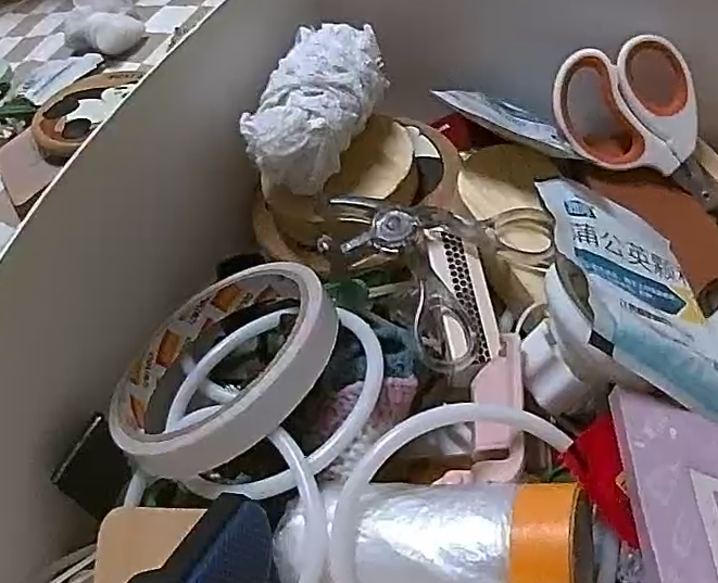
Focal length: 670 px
Order the surface at 571,453 and the surface at 362,228 by distance to the camera: which is closest?
A) the surface at 571,453
B) the surface at 362,228
Answer: A
The surface at 311,172 is how far from the camera?
A) 11.6 centimetres
B) 25.4 centimetres
Answer: B
Distance, the surface at 571,453 to the surface at 59,406?
A) 7.7 centimetres
B) 16.7 centimetres
Answer: B
How far away from the viewer does the surface at 84,195 sit?
A) 9.7 centimetres
B) 4.5 centimetres
C) 21.0 centimetres
Answer: C
